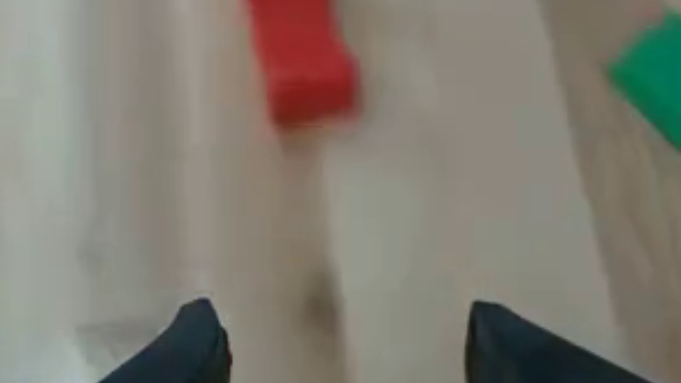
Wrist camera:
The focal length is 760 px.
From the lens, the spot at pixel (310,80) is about 231 mm away.
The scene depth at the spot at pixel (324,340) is 236 mm.
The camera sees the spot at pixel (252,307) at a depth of 237 mm.
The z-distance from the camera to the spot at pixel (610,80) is 274 mm.
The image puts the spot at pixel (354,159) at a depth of 256 mm.
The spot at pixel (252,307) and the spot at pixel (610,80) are 149 mm apart.
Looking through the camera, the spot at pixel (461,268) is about 247 mm away.
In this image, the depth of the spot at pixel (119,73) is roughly 258 mm.
